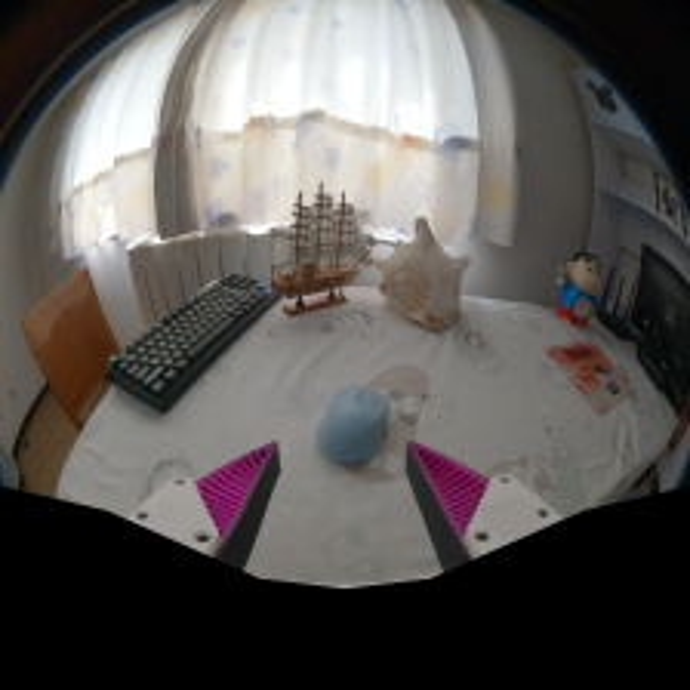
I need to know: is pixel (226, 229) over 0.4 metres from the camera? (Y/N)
Y.

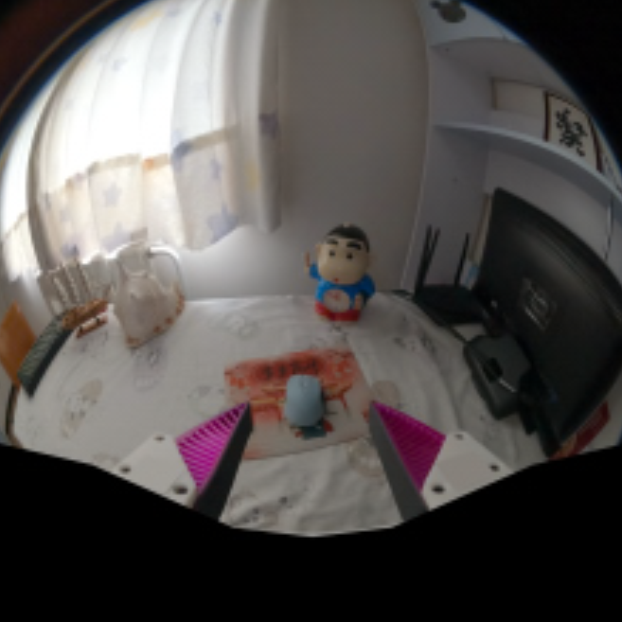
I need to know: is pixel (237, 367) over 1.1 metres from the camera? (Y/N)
N.

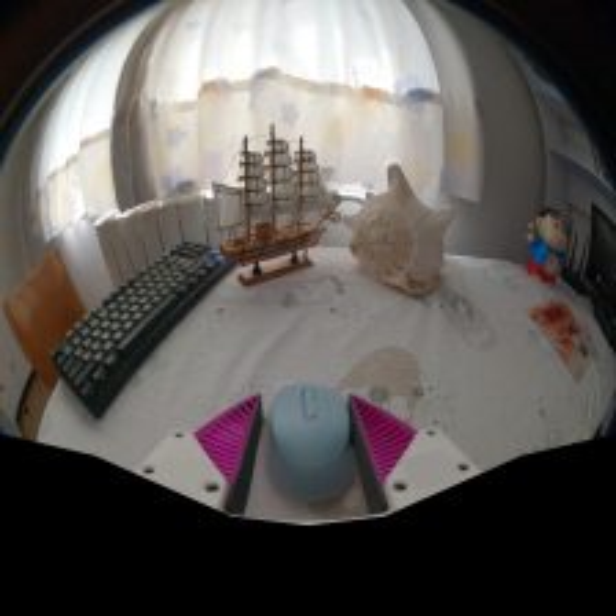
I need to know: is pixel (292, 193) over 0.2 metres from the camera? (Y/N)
Y.

